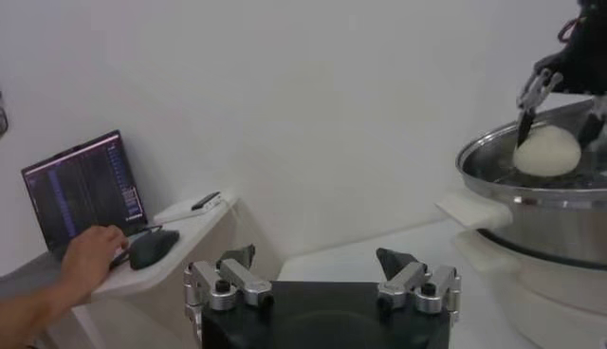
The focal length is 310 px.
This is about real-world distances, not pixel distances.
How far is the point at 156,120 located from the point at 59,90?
0.28 meters

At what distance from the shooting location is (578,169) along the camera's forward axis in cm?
39.6

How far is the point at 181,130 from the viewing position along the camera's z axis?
767mm

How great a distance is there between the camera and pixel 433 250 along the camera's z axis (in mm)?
614

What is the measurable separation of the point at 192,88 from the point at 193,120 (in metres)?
0.08

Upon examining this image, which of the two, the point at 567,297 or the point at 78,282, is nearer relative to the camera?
the point at 567,297

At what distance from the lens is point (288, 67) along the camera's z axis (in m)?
0.68

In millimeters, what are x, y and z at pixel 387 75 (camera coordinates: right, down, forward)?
(171, -208, 645)

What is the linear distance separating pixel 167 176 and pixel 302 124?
0.39m

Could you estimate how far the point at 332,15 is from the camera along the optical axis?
2.072ft

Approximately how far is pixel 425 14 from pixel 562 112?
307mm

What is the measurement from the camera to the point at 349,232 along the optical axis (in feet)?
2.50

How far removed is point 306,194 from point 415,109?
31.1cm

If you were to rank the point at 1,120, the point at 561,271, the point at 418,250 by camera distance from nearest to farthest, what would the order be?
the point at 561,271
the point at 418,250
the point at 1,120

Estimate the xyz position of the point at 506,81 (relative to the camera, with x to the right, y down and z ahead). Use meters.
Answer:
(0.394, -0.185, 0.603)

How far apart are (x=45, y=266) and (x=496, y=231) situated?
0.91 meters

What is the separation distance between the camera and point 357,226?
0.75 m

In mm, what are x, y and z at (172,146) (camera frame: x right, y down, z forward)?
(-335, -74, 784)

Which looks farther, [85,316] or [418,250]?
[85,316]

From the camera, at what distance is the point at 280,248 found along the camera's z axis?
81.1 centimetres

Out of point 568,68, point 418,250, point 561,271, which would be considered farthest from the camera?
point 418,250

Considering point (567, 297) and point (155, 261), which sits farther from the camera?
point (155, 261)

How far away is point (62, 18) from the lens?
2.434ft
